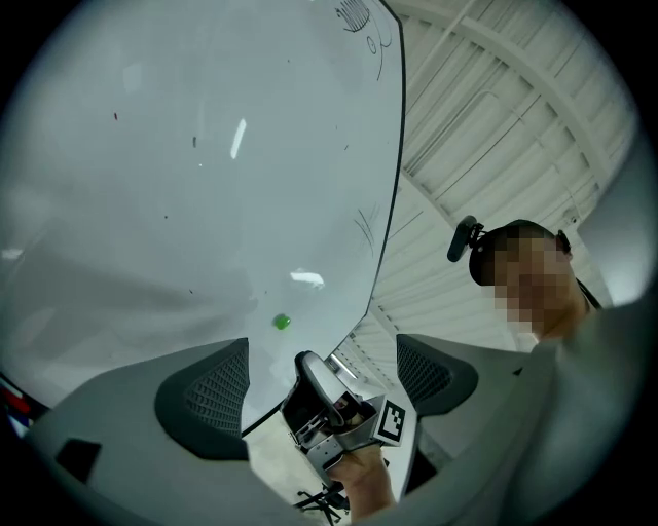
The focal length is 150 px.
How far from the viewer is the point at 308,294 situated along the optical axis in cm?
31.8

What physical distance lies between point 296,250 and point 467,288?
6.935 ft

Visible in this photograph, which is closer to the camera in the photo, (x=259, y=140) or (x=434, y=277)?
(x=259, y=140)

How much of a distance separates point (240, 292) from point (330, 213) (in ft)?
0.628

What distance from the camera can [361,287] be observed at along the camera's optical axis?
0.576m

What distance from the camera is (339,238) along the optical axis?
1.056 ft

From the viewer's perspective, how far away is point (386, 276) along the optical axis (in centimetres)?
229.2

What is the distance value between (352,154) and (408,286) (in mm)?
2205

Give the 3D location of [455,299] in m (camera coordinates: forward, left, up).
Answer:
(1.623, -1.624, -0.481)

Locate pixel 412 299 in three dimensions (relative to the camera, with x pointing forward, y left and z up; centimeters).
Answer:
(212.0, -126.0, -56.4)

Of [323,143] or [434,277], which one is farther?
[434,277]

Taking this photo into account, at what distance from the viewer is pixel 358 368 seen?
455.5cm

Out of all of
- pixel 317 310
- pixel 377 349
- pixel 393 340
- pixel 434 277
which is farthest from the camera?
pixel 377 349

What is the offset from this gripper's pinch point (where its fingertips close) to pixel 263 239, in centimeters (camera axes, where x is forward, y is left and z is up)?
(7.7, 9.0, 8.1)

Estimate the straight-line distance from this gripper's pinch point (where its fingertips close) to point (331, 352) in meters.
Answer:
0.711

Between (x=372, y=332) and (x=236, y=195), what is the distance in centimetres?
366.7

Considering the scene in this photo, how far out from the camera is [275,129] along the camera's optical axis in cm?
13.5

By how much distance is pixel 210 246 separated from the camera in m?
0.138

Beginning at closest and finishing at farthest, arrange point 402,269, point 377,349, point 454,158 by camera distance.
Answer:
1. point 454,158
2. point 402,269
3. point 377,349

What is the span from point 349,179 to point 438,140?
159.1cm

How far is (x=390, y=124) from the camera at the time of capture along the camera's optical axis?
0.287 meters

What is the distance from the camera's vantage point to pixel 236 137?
0.112 m

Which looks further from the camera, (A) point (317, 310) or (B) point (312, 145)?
(A) point (317, 310)

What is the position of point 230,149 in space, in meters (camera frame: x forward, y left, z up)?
(0.114, 0.093, 0.107)

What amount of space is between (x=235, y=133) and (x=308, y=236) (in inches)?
6.74

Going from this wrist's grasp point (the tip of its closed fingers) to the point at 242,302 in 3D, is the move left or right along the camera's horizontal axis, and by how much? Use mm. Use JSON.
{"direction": "left", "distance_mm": 128}

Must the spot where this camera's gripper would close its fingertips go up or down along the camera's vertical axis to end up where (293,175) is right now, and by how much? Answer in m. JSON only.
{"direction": "up", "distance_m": 0.164}
